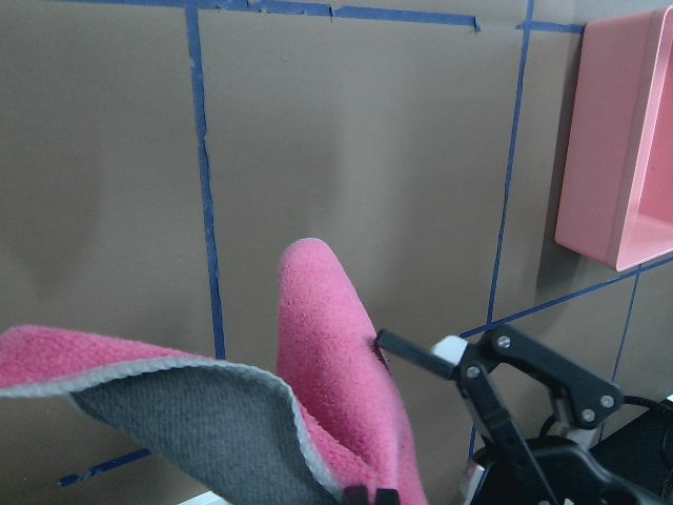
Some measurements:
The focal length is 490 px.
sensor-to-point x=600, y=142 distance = 62.4 cm
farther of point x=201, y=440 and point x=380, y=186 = Point x=380, y=186
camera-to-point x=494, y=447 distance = 25.3 cm
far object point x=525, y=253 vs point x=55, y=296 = Point x=525, y=253
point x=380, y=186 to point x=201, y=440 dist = 39.0 cm
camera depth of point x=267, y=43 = 41.3 cm
